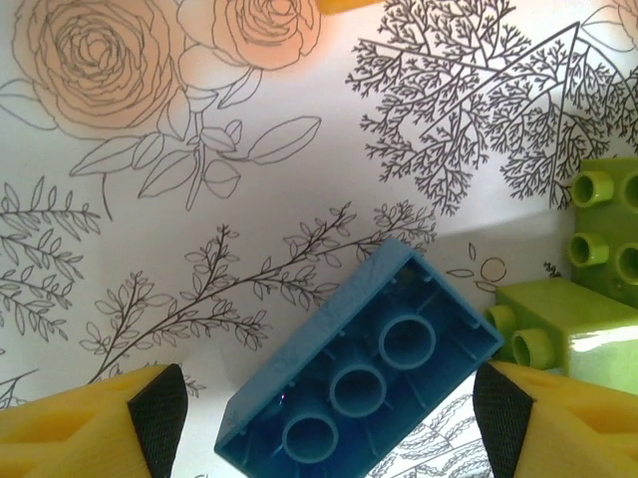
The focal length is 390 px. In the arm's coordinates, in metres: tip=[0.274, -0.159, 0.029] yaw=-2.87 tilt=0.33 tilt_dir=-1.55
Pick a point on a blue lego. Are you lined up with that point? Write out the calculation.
Blue lego: pixel (395, 339)
Spot straight below the gripper: (329, 381)
Gap right in the image ≈ 0.016 m
Gap up in the image ≈ 0.010 m
Image right, in the arm's axes = (cos(yaw), sin(yaw)) = (cos(-2.87), sin(-2.87)) = (-0.963, -0.268)
Image up, in the arm's axes = (-sin(yaw), cos(yaw)) = (0.268, -0.963)
Move = gap right × image right + gap up × image up = 0.016 × (-0.963, -0.268) + 0.010 × (0.268, -0.963) = (-0.013, -0.014) m
Target = tip + move = (0.274, -0.159) + (-0.013, -0.014) = (0.261, -0.173) m
Distance to move = √((-0.013)² + (-0.014)²) = 0.019 m
Lined up (within 0.02 m)? 0.019 < 0.02, so yes
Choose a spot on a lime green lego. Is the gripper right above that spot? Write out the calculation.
Lime green lego: pixel (554, 323)
Spot straight below the gripper: (329, 381)
Gap right in the image ≈ 0.050 m
Gap up in the image ≈ 0.016 m
Image right, in the arm's axes = (cos(yaw), sin(yaw)) = (cos(-2.87), sin(-2.87)) = (-0.963, -0.268)
Image up, in the arm's axes = (-sin(yaw), cos(yaw)) = (0.268, -0.963)
Move = gap right × image right + gap up × image up = 0.050 × (-0.963, -0.268) + 0.016 × (0.268, -0.963) = (-0.044, -0.029) m
Target = tip + move = (0.274, -0.159) + (-0.044, -0.029) = (0.230, -0.188) m
Distance to move = √((-0.044)² + (-0.029)²) = 0.053 m
Lined up (within 0.02 m)? 0.053 ≥ 0.02, so no
